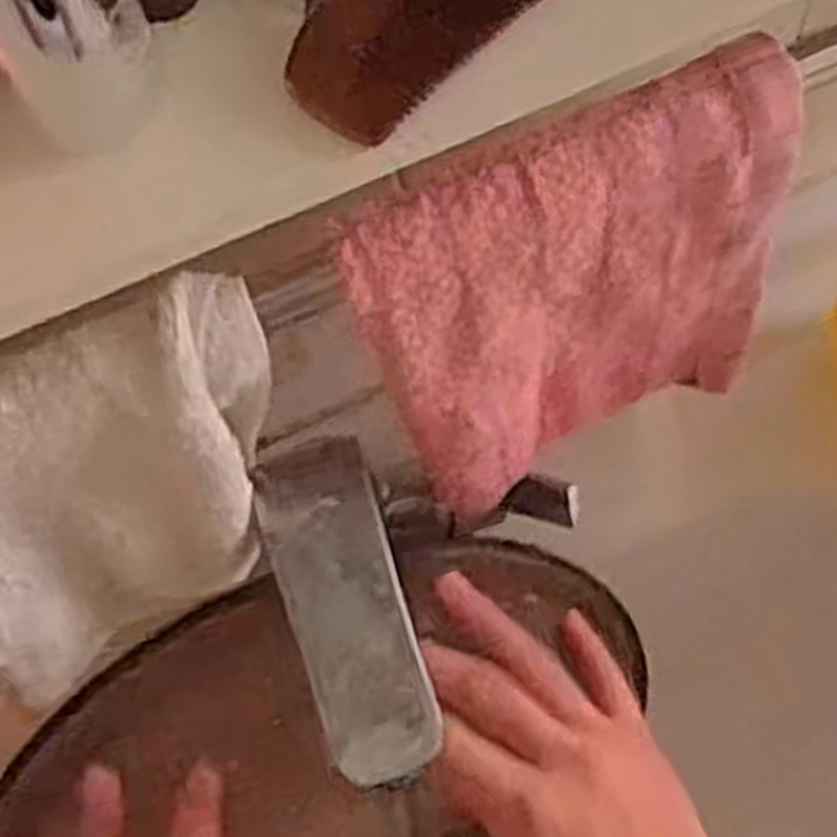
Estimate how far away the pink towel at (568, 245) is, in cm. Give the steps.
Opposite edges: (358, 327), (804, 104)
True span: about 19.5 cm
Span in pixels = sqrt((804 - 358)^2 + (327 - 104)^2) = 499 px
Focal length: about 1210 px
Distance from the camera = focal length * true span / span in pixels = 1210 * 19.5 / 499 = 47.3 cm
